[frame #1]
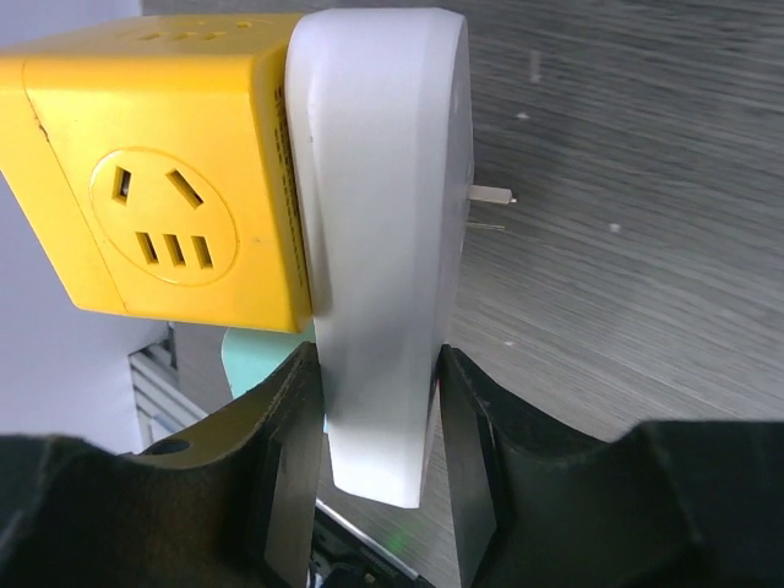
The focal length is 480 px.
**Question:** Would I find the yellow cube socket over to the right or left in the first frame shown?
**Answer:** Left.

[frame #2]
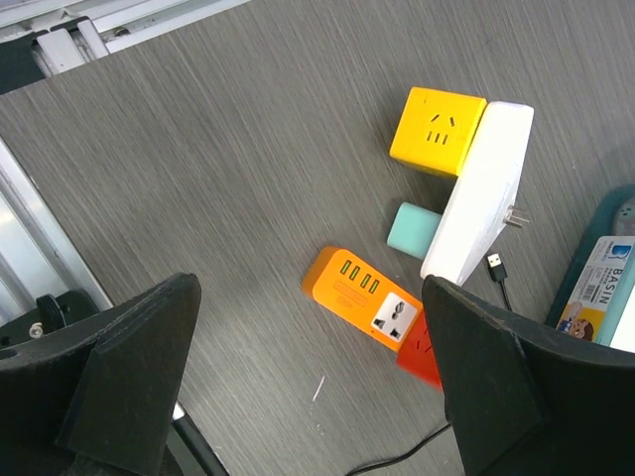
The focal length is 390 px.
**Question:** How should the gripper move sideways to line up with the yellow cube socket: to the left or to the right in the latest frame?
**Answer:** Right.

